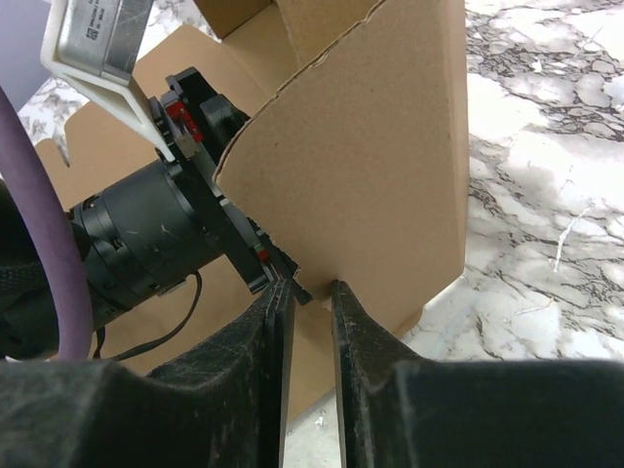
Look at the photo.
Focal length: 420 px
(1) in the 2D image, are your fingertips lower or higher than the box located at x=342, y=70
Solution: Lower.
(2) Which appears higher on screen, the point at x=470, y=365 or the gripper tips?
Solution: The gripper tips.
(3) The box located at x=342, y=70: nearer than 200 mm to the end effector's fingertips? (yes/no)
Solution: Yes.
